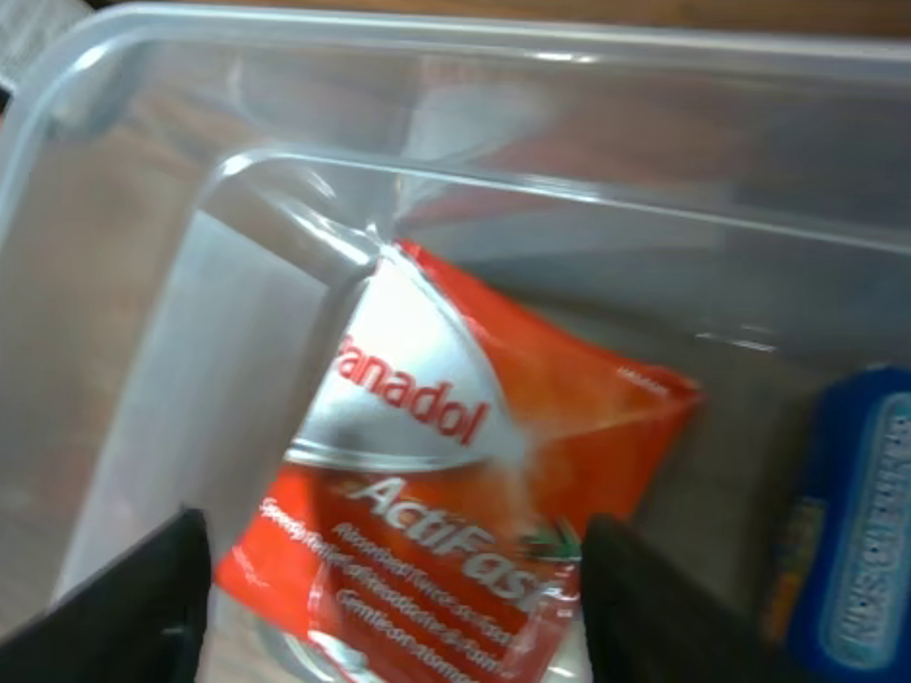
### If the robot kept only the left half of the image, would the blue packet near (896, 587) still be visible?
No.

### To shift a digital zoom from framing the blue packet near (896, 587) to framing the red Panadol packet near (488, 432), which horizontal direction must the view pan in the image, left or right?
Left.

